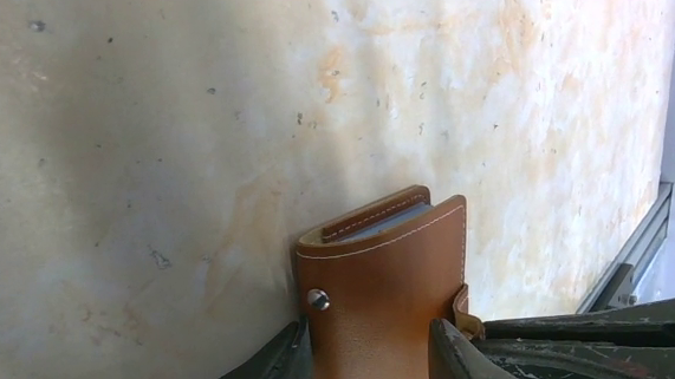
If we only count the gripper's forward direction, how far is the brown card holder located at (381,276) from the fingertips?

14 mm

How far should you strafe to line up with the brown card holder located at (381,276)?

4 mm to the right

